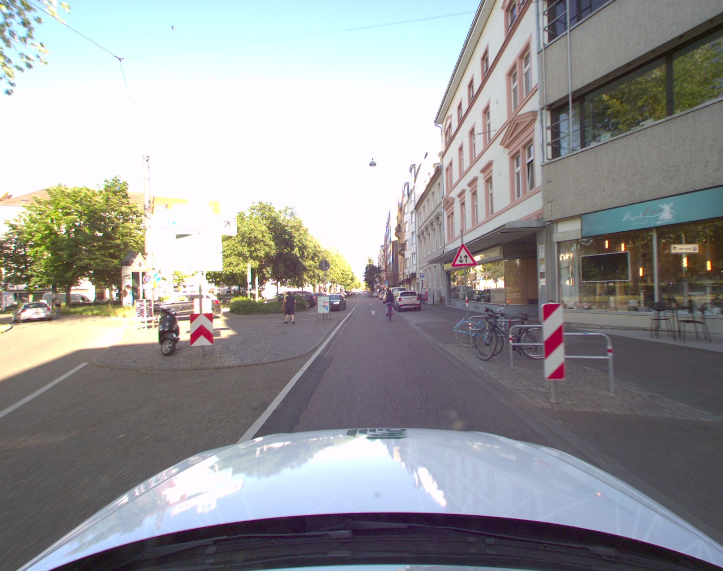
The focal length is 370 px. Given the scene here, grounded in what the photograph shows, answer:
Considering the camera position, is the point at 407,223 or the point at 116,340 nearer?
the point at 116,340

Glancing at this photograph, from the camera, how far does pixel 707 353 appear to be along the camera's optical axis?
6.80m

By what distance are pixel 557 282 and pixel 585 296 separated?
103 centimetres

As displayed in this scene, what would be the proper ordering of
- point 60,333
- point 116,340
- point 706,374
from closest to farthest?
point 706,374
point 116,340
point 60,333

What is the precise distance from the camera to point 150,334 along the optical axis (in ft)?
46.4

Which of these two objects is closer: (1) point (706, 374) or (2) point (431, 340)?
(1) point (706, 374)

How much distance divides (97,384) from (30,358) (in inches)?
199

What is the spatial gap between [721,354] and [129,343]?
14.8 m

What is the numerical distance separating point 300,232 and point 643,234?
3220 cm

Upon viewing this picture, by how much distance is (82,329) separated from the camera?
18462 millimetres

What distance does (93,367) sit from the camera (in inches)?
315

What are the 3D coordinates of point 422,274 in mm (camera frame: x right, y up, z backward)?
(7088, 1301, -42501)

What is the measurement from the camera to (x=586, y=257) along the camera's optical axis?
1174cm

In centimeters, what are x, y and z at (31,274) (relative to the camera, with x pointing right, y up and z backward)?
(-3652, 125, -4189)

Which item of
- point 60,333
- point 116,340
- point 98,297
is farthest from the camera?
point 98,297

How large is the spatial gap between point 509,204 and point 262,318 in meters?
15.0

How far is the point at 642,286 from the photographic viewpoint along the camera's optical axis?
1171cm

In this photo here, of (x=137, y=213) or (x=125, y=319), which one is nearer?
(x=125, y=319)

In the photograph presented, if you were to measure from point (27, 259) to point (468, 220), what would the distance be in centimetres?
5026

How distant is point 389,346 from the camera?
34.1 ft

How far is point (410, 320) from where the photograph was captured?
64.1ft

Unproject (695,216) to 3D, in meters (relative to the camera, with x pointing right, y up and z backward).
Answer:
(8.17, 1.67, -8.77)

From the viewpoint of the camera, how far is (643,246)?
40.7 feet
